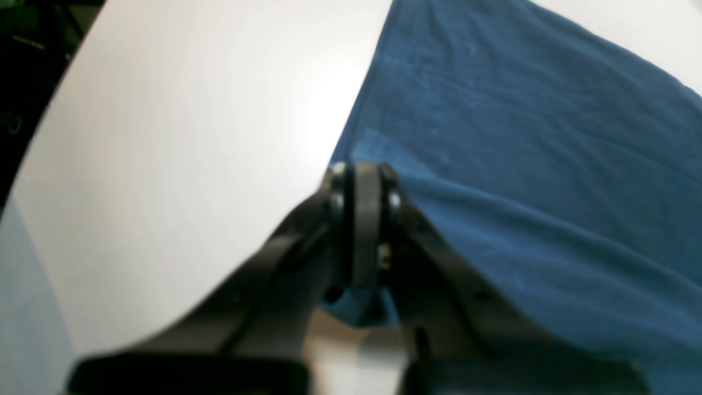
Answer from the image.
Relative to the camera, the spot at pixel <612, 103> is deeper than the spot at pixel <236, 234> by 4.1 cm.
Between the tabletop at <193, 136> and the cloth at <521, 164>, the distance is 25.9 cm.
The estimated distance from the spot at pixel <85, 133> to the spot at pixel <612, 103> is 42.8 cm.
